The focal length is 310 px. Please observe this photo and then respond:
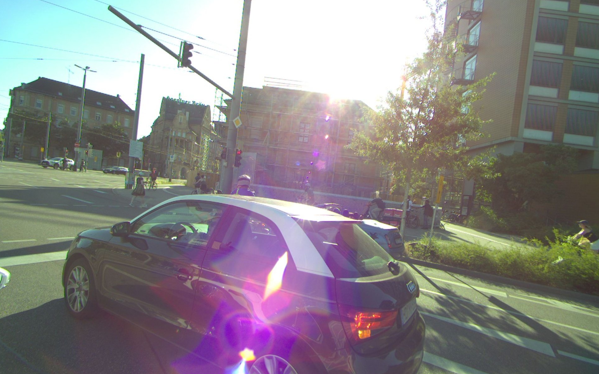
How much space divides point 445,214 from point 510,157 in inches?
419

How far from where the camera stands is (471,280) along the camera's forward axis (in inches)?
307

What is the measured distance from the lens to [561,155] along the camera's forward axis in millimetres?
22813

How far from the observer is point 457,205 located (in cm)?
4183

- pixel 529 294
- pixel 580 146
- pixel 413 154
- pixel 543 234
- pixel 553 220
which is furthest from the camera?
pixel 580 146

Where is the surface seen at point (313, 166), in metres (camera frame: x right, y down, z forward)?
(1.74, -2.37, 38.07)

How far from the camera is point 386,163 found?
380 inches

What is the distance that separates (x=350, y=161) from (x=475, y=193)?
46.2ft

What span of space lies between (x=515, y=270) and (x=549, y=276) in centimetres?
73

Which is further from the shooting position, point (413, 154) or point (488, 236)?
point (488, 236)

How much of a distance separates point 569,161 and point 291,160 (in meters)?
25.9

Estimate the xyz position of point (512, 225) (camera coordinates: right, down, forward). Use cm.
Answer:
(1535, 265, 2216)

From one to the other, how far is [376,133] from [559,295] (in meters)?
6.37

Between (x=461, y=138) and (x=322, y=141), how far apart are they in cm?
2892

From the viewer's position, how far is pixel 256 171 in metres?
29.8

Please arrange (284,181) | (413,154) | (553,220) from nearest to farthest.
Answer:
1. (413,154)
2. (553,220)
3. (284,181)

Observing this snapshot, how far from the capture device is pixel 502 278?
794 centimetres

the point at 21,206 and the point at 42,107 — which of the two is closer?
the point at 21,206

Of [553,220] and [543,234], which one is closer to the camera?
[543,234]

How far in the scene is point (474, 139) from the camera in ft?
33.1

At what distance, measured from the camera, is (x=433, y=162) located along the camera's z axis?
30.1 ft

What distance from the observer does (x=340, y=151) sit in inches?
1516

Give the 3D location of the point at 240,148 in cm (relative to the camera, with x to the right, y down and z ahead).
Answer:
(-447, -283, 2350)
